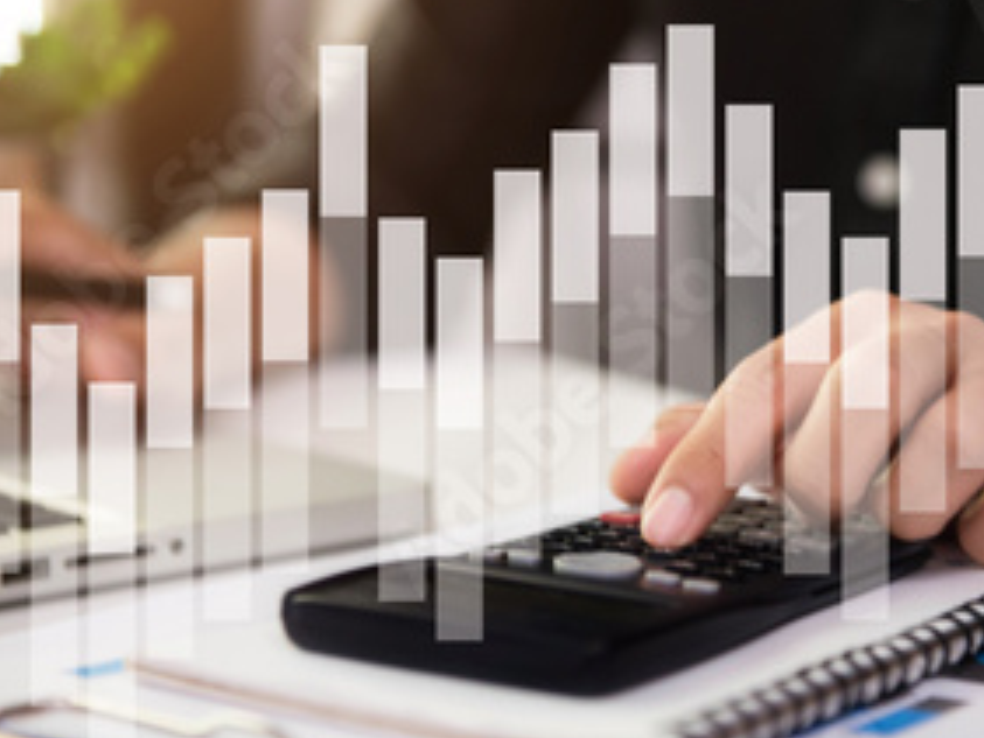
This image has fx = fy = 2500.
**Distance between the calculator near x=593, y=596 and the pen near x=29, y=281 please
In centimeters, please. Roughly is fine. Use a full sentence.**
The calculator near x=593, y=596 and the pen near x=29, y=281 are 49 centimeters apart.

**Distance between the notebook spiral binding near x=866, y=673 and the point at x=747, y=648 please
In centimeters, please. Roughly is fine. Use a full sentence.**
The notebook spiral binding near x=866, y=673 and the point at x=747, y=648 are 4 centimeters apart.

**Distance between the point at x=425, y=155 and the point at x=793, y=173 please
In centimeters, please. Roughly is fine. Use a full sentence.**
The point at x=425, y=155 and the point at x=793, y=173 are 22 centimeters apart.

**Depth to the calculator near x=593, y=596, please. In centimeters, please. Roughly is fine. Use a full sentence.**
The camera is separated from the calculator near x=593, y=596 by 59 centimeters.

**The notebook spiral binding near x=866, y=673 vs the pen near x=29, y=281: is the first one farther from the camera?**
No.

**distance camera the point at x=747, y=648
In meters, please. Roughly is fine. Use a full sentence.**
From the lens, the point at x=747, y=648 is about 0.59 meters away.

